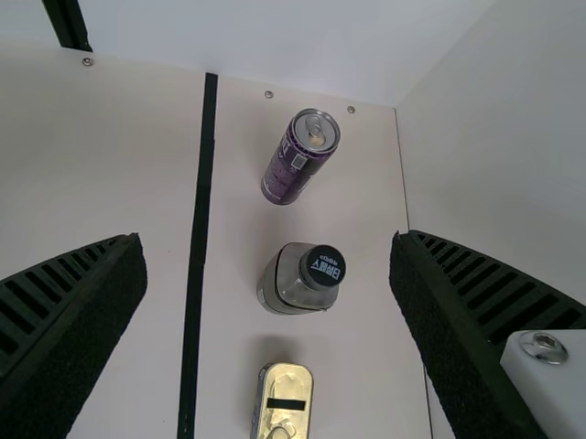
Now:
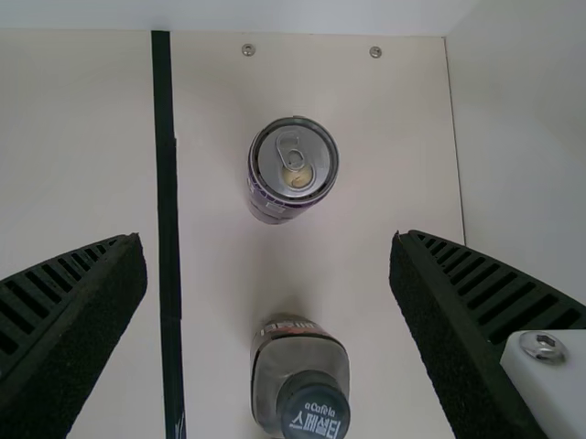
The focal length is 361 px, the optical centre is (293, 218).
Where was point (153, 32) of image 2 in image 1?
[207, 74]
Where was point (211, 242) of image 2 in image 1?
[233, 212]
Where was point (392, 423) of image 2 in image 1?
[359, 364]
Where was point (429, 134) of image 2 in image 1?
[385, 164]
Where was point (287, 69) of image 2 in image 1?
[294, 110]
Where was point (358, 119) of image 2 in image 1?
[339, 147]
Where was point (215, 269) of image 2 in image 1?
[234, 230]
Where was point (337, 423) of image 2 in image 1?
[338, 270]
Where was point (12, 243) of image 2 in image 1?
[86, 191]
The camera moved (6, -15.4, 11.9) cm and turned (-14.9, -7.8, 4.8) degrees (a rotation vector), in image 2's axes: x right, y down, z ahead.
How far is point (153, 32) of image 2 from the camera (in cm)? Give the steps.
Same point in image 1: (207, 74)
Lens distortion: small
Corrected for the turn = (207, 74) rotated by (14.9, 7.8, -4.8) degrees = (232, -37)
Disparity in x = 232 - 153 = 79 px
Pixels from centre = 232 - 293 = -61 px
Depth = (focal length × move right - pixels from centre × move ahead) / disparity = (361 × 6 - (-61) × 11.9) / 79 = (2166 - (-725.9)) / 79 = 2891.9 / 79 = 36.6 cm
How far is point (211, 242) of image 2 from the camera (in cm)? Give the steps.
Same point in image 1: (233, 212)
Lens distortion: small
Corrected for the turn = (233, 212) rotated by (14.9, 7.8, -4.8) degrees = (277, 119)
Disparity in y = 119 - 242 = -123 px
Pixels from centre = 119 - 218 = -99 px
Depth = (focal length × move down - pixels from centre × move ahead) / disparity = (361 × (-15.4) - (-99) × 11.9) / (-123) = (-5559.4 - (-1178.1)) / (-123) = -4381.3 / (-123) = 35.6 cm
